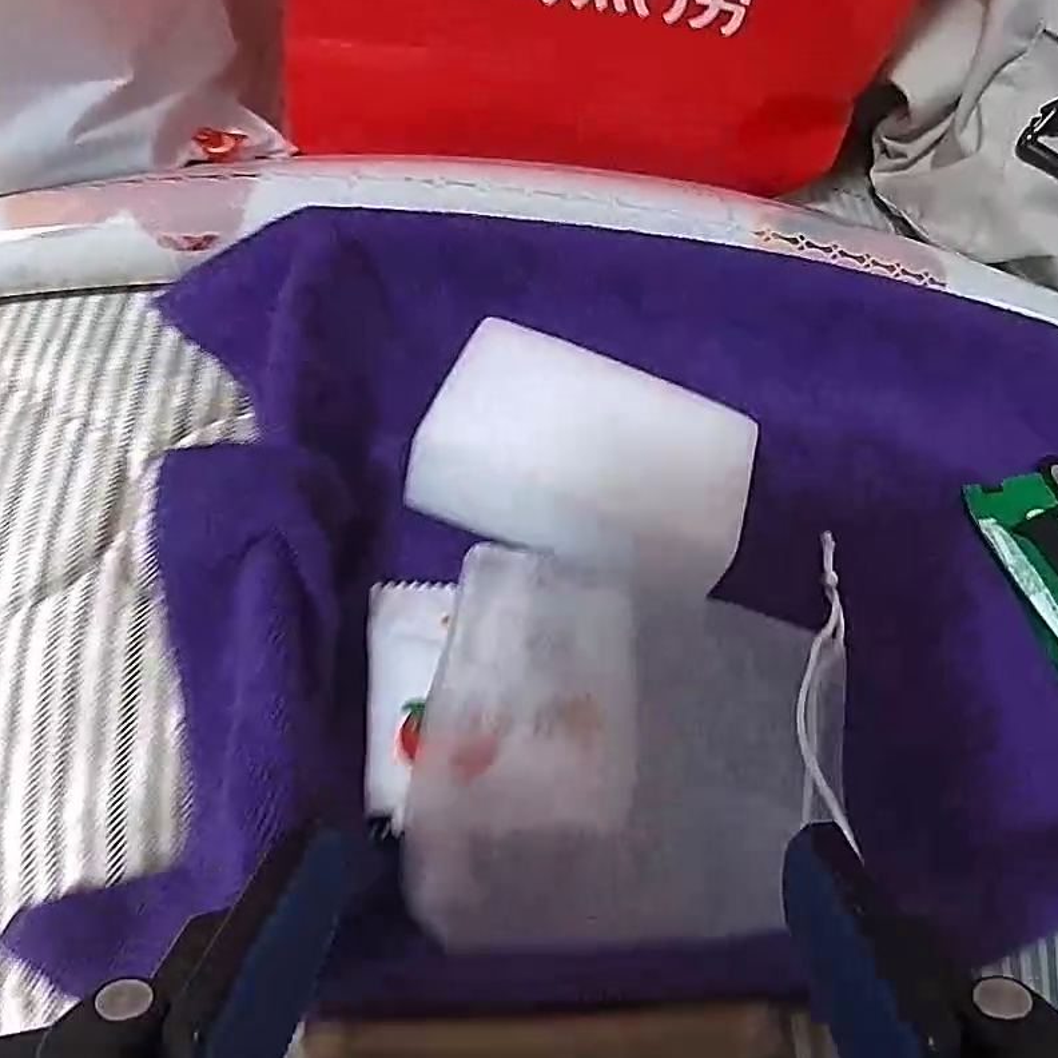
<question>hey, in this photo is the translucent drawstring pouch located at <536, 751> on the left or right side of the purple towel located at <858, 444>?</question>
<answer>left</answer>
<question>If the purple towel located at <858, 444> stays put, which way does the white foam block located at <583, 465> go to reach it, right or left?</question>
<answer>right</answer>
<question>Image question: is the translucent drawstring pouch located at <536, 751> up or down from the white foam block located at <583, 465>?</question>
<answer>down</answer>
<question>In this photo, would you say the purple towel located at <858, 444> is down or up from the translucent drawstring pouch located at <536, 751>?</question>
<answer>up</answer>
